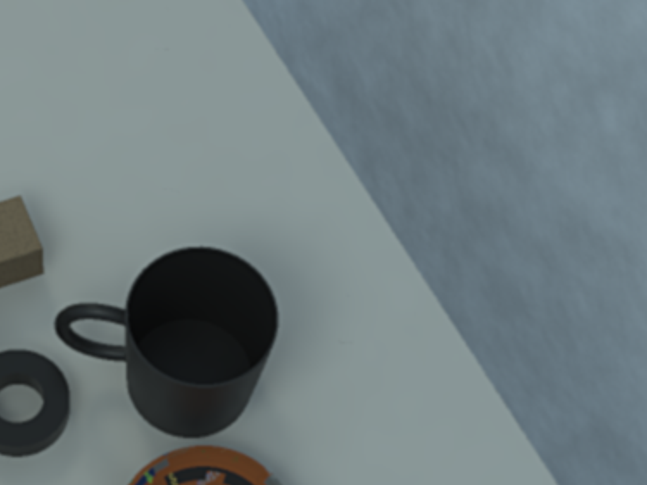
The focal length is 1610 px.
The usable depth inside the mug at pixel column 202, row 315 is 93mm.
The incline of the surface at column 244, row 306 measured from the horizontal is 87°.
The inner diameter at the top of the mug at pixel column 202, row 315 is 86mm.
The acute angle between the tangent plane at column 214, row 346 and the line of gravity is 90°.
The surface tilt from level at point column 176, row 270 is 88°.
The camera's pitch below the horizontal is 62°.
